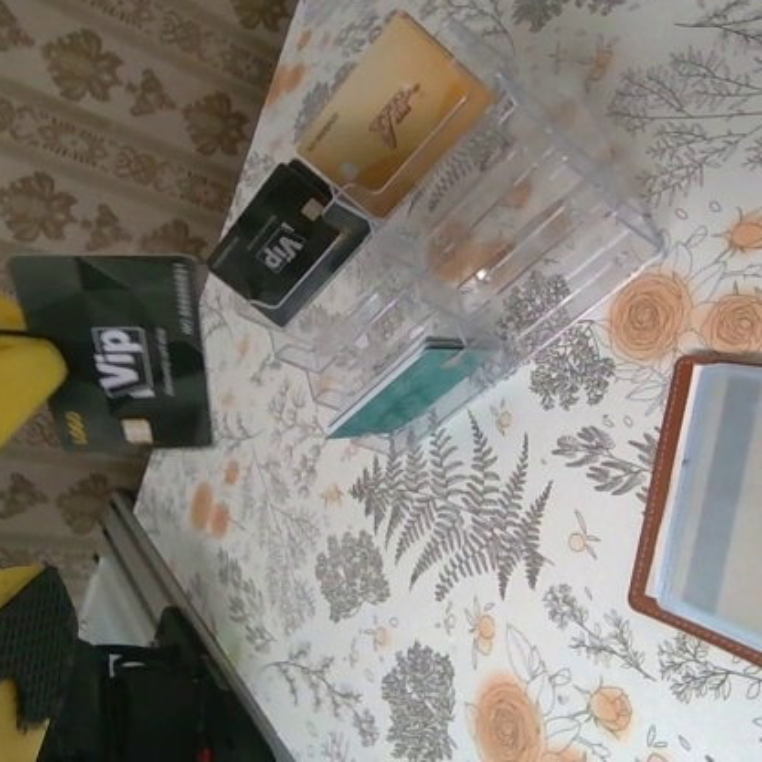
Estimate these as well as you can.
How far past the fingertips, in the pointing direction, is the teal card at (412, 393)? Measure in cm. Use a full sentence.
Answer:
The forward offset of the teal card at (412, 393) from the gripper's fingertips along the tool axis is 25.7 cm.
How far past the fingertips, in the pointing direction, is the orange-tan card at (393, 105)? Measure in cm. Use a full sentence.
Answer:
The forward offset of the orange-tan card at (393, 105) from the gripper's fingertips along the tool axis is 27.5 cm.
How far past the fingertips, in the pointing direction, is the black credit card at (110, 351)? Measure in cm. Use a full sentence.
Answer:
The forward offset of the black credit card at (110, 351) from the gripper's fingertips along the tool axis is 13.3 cm.
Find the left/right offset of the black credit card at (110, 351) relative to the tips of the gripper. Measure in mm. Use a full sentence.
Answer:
The lateral shift required before the jaws line up with the black credit card at (110, 351) is 98 mm left.
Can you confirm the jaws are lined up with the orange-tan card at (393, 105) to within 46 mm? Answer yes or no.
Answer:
yes
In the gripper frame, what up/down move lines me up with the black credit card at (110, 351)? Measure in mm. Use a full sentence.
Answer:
The gripper's vertical error to the black credit card at (110, 351), expressed in its own frame, is 33 mm down.
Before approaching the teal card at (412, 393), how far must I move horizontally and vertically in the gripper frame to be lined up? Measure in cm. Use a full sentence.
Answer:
To line the gripper up with the teal card at (412, 393) in its own frame, it should move 0.2 cm left and 12.2 cm down.
